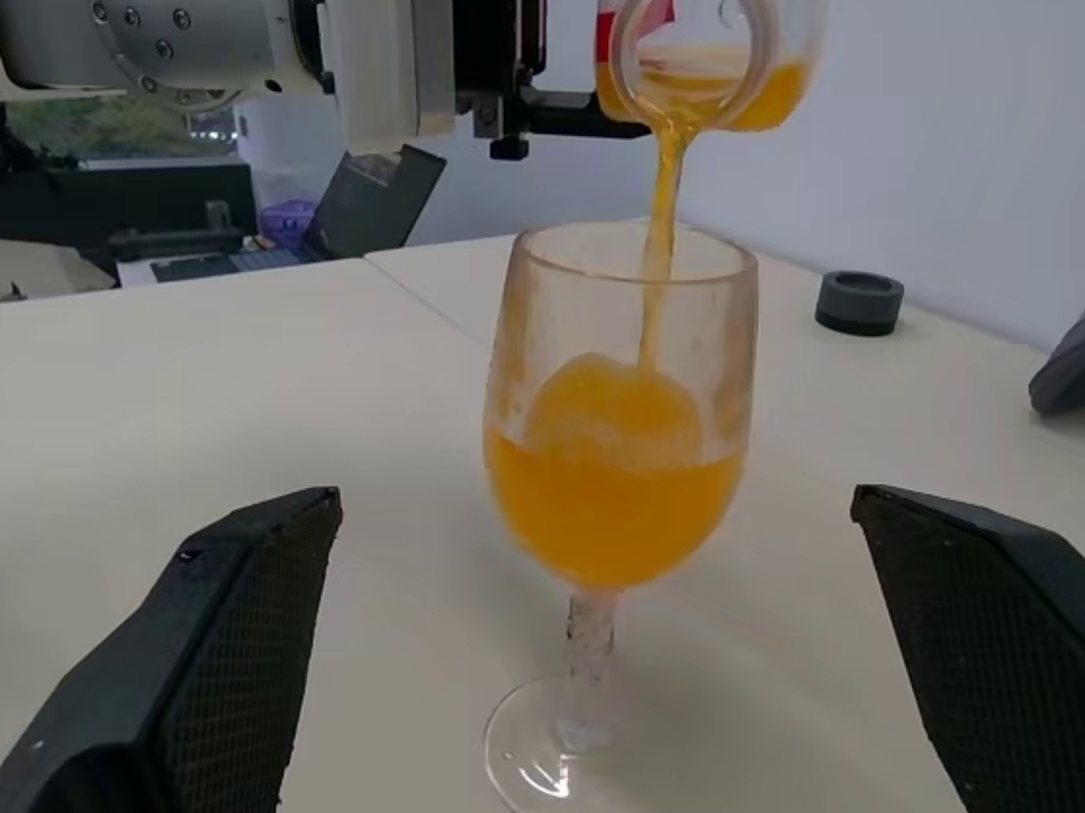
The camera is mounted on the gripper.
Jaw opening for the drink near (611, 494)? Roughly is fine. About 57 mm.
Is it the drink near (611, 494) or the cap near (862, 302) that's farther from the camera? the cap
